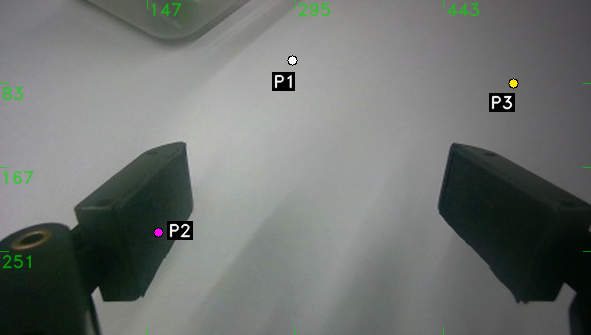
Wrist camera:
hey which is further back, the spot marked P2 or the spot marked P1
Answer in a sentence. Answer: Of the spot marked P2 and the spot marked P1, the one farther from the camera is the spot marked P1.
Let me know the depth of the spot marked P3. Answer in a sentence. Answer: The camera sees the spot marked P3 at a depth of 166mm.
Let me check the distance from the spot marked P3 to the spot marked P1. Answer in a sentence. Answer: As the crow flies, the spot marked P3 to the spot marked P1 is 125mm.
